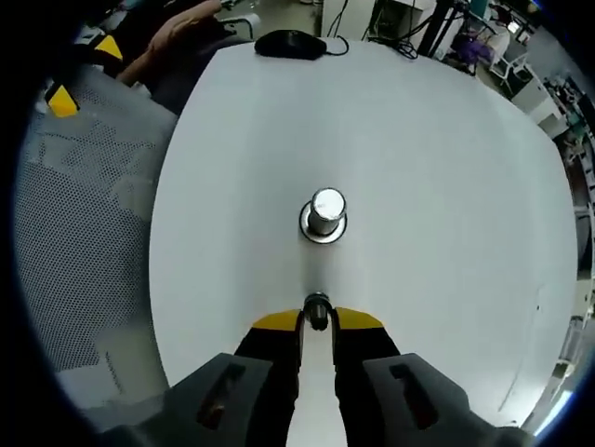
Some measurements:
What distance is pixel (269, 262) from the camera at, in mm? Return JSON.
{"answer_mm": 162}
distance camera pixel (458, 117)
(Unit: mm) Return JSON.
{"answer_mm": 199}
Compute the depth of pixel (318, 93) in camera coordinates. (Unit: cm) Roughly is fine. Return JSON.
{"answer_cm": 20}
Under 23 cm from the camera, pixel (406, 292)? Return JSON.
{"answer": true}
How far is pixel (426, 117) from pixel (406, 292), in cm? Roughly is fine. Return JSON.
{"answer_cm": 21}
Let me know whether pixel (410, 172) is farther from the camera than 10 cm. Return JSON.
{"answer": true}
